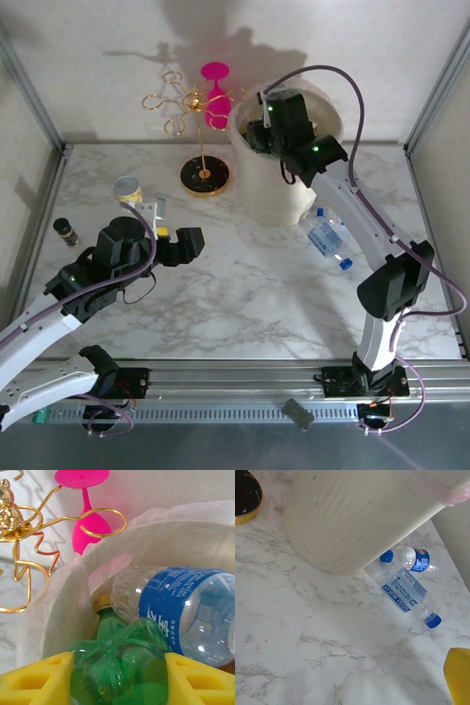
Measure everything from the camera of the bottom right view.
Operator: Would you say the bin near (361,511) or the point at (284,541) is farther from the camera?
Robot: The point at (284,541).
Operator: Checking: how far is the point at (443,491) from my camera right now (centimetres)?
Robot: 26.9 cm.
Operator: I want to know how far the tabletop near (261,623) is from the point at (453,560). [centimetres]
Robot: 65.9 cm.
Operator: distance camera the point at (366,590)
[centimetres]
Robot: 49.5 cm.
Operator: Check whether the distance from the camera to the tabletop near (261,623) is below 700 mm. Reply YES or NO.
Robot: YES.
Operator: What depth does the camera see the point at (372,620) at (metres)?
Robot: 0.467 m.
